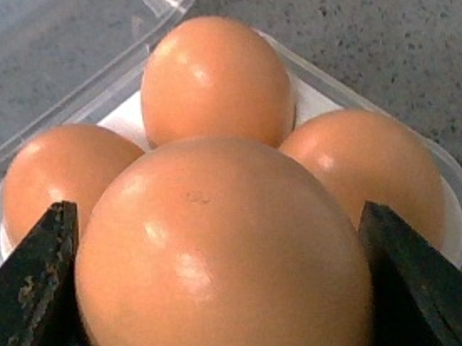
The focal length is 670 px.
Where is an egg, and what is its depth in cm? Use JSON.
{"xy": [225, 286], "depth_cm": 7.8}
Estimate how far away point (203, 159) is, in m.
0.089
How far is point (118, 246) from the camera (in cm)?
8.4
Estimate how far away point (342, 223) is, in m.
0.089
